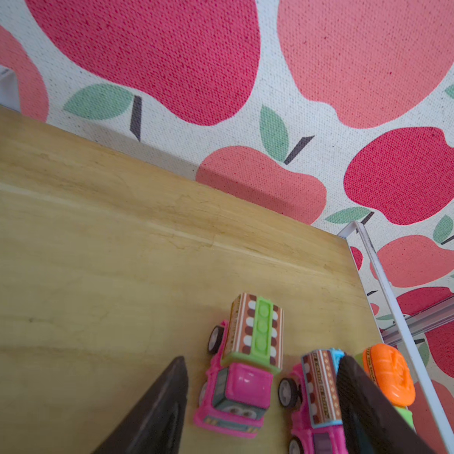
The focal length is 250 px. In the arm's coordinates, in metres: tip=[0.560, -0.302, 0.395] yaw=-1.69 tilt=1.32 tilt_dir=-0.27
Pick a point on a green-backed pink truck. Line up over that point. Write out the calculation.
Green-backed pink truck: pixel (240, 373)
Going straight down, the gripper lands at: (243, 380)
Error right in the image ≈ -0.001 m
Error up in the image ≈ 0.002 m
Image right, in the arm's axes = (cos(yaw), sin(yaw)) = (cos(-1.69), sin(-1.69)) = (-0.119, -0.993)
Image up, in the arm's axes = (-sin(yaw), cos(yaw)) = (0.993, -0.119)
Move = error right × image right + error up × image up = -0.001 × (-0.119, -0.993) + 0.002 × (0.993, -0.119) = (0.002, 0.001) m
New position = tip + move = (0.560, -0.302) + (0.002, 0.001) = (0.562, -0.301) m
Distance to move = √(0.002² + 0.001²) = 0.002 m
Already lined up (within 0.02 m)? 0.002 < 0.02, so yes
